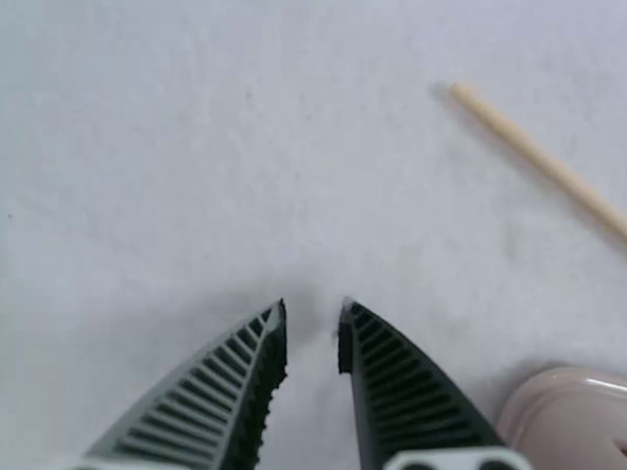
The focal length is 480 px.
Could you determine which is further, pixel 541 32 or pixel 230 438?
pixel 541 32

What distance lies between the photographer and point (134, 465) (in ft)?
0.242

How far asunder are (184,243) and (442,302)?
0.268 ft

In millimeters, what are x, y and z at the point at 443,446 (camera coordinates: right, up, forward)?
(22, -35, 83)

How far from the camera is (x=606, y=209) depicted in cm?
14.8

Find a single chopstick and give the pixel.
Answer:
(552, 170)

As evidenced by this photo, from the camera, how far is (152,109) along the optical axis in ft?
0.428

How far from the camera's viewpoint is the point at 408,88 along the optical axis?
0.444ft

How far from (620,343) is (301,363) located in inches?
4.11

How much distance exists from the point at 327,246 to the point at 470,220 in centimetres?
4.4

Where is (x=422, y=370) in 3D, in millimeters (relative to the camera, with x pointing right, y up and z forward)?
(22, -28, 100)

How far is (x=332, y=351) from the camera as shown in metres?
0.155

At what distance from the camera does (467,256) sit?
0.150 meters

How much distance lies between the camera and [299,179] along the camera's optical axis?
139mm

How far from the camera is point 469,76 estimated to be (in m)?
0.136

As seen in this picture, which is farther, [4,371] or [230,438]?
[4,371]

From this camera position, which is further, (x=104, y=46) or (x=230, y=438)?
(x=104, y=46)

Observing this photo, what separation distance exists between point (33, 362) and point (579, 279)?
6.74 inches
